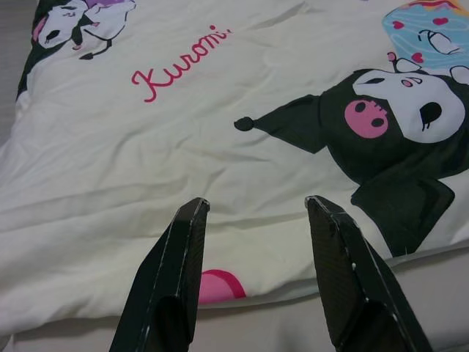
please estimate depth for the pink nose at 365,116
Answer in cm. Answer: Approximately 25.6 centimetres.
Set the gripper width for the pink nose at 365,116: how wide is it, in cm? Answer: Looks like 3.6 centimetres.
